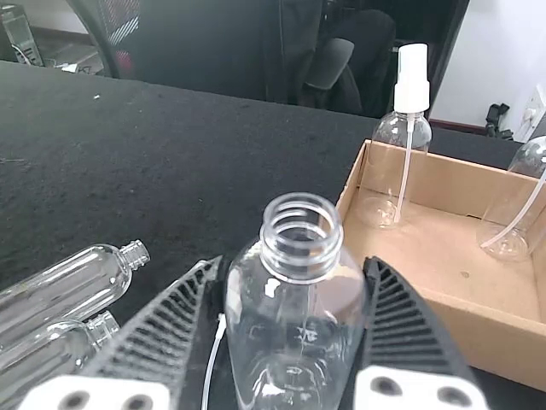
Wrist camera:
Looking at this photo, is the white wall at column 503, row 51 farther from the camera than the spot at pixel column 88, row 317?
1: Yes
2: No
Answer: 1: Yes
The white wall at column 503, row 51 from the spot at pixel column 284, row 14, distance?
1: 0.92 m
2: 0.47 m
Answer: 1: 0.92 m
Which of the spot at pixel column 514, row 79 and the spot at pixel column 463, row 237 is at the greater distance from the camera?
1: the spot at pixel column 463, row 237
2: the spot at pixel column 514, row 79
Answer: 2: the spot at pixel column 514, row 79
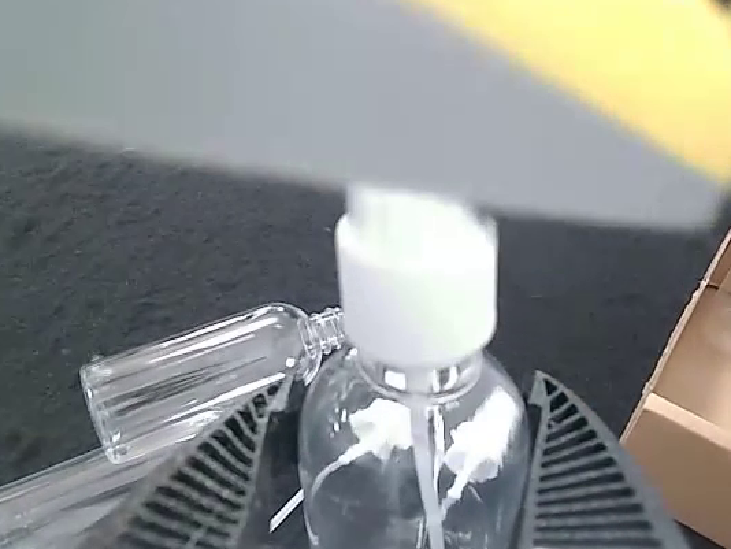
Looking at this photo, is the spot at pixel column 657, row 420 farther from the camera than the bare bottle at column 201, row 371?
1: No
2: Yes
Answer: 1: No
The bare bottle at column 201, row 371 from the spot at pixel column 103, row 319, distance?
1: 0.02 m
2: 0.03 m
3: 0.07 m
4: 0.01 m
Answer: 3: 0.07 m
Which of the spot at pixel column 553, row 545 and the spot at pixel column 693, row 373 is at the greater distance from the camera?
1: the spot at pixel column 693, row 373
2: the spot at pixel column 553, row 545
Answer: 1: the spot at pixel column 693, row 373
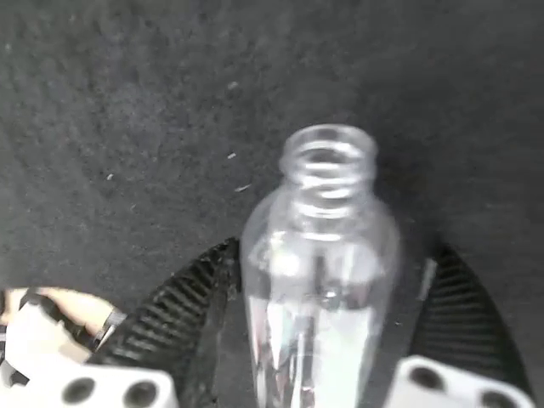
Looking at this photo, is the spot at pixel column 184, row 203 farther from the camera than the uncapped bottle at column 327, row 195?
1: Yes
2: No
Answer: 1: Yes
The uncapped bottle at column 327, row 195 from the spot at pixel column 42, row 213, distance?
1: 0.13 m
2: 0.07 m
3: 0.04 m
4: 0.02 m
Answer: 1: 0.13 m
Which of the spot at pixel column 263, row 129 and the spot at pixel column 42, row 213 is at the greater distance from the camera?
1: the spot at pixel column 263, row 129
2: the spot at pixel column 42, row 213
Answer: 2: the spot at pixel column 42, row 213
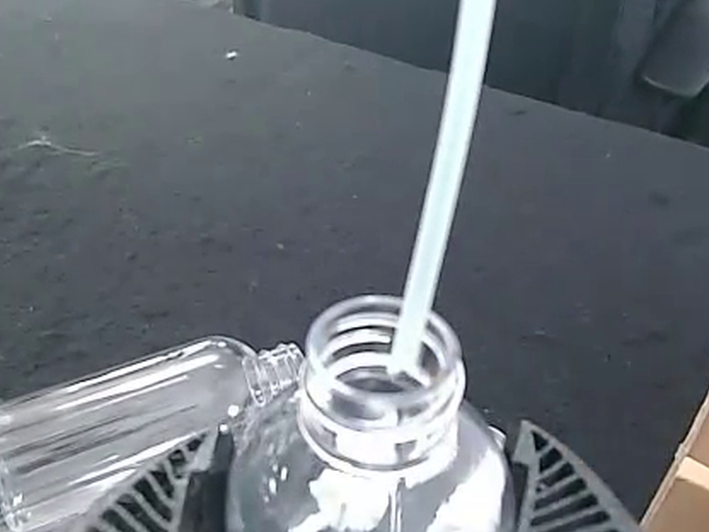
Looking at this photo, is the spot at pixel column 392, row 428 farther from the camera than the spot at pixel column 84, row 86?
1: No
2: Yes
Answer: 1: No
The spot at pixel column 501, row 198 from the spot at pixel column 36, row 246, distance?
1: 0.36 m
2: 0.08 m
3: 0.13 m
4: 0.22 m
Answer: 4: 0.22 m
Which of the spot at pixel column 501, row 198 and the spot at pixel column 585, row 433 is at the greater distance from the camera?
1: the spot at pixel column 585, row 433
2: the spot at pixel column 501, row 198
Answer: 2: the spot at pixel column 501, row 198
